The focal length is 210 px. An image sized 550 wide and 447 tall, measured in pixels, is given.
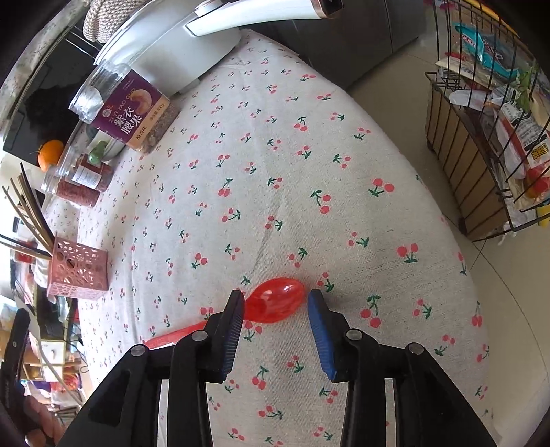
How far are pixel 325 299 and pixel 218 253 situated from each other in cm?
8.9

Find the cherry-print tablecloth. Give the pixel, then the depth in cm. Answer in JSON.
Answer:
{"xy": [275, 165], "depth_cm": 16.0}

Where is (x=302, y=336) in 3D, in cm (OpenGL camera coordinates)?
(1.6, -5.9, -12.2)

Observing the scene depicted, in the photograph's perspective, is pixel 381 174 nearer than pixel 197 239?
Yes

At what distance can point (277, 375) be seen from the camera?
120mm

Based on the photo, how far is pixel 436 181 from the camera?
1.205ft

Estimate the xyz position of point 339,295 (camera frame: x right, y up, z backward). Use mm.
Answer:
(37, -32, -119)

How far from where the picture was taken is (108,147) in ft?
0.91

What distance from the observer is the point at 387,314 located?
0.10 metres

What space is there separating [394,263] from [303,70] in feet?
0.71

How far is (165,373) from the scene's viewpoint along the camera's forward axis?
64 mm

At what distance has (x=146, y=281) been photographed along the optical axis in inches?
7.73

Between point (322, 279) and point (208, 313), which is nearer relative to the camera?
point (322, 279)

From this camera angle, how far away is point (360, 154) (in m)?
0.13

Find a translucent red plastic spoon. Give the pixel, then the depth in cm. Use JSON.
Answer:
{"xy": [275, 301], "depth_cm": 12.3}

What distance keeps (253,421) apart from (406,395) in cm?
12.2

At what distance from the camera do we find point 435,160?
37.3 cm

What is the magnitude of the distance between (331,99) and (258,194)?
11.2 cm

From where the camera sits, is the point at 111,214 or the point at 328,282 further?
the point at 111,214
